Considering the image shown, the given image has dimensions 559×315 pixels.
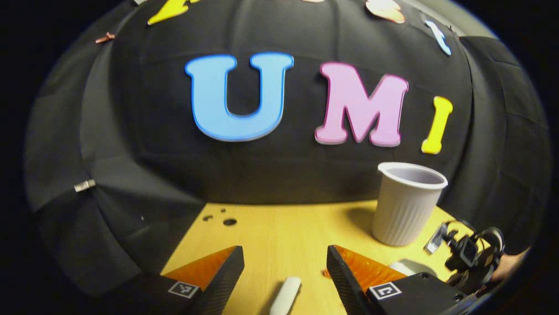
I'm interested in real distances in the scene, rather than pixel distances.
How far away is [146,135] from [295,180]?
0.522 metres

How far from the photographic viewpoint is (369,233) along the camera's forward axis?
495 mm

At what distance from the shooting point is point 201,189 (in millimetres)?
554

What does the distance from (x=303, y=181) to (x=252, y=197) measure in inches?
7.34

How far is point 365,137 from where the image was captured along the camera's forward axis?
20.46 inches

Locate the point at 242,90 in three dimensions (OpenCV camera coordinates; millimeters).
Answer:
(-99, -202, 434)

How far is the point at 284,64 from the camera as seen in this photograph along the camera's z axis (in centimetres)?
41.6

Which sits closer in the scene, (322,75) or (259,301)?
(259,301)

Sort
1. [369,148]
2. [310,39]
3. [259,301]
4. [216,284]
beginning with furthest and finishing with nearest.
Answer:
[369,148]
[310,39]
[259,301]
[216,284]

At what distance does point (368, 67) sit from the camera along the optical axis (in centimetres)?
42.6

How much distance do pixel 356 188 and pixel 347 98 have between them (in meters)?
0.368

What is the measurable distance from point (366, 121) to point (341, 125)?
0.089 m

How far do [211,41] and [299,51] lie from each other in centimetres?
25.0

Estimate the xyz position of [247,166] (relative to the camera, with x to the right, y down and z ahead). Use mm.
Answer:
(-99, 29, 534)

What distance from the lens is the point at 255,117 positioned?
0.463 meters

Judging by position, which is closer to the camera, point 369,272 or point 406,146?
point 369,272

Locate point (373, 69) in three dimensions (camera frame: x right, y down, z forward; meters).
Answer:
(0.285, -0.313, 0.429)

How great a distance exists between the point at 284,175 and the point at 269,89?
0.298 meters

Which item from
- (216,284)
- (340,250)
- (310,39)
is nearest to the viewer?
(216,284)

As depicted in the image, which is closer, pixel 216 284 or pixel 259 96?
pixel 216 284

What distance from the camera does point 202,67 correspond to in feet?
1.296

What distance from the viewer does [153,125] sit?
43.8 centimetres

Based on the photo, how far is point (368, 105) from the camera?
0.473m
